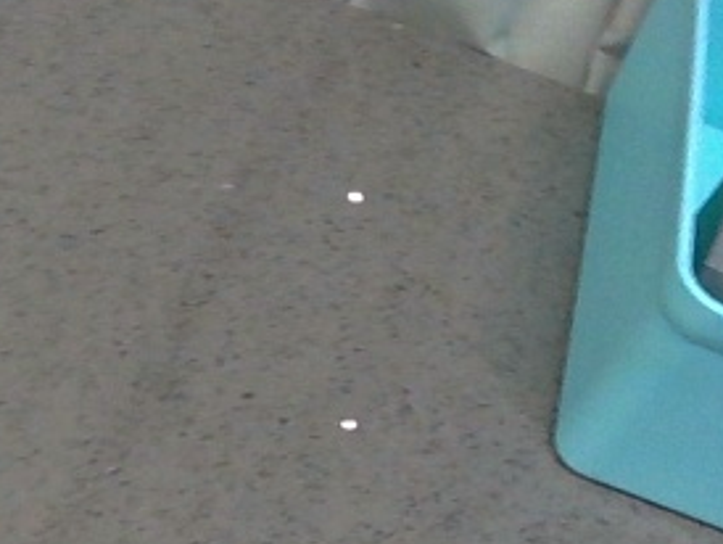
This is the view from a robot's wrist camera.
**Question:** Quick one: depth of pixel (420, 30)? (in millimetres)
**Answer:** 508 mm.

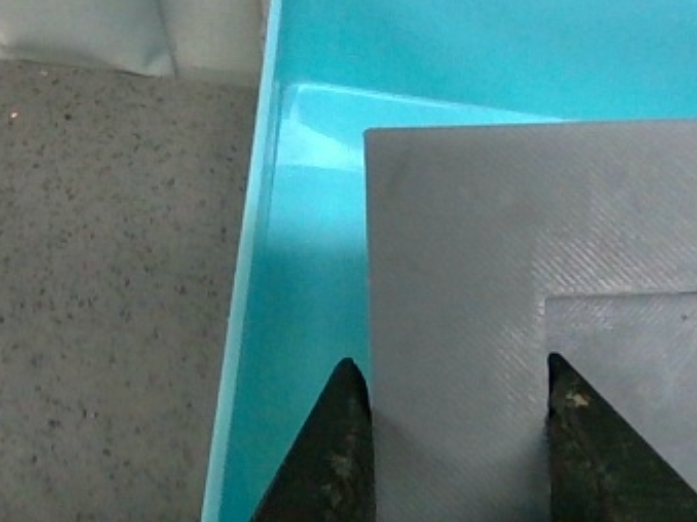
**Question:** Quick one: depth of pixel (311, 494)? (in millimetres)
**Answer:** 76 mm.

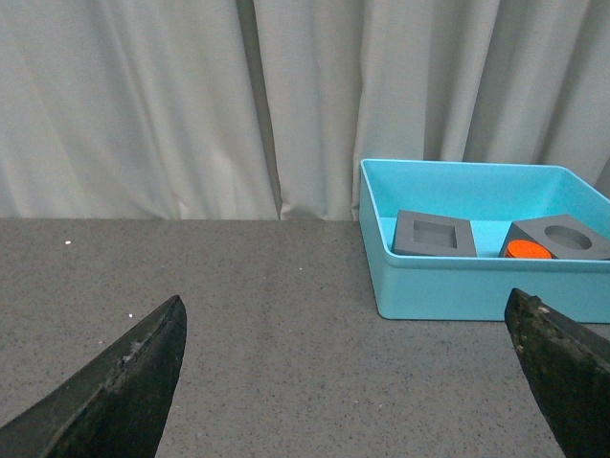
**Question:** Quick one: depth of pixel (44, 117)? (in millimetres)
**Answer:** 525 mm.

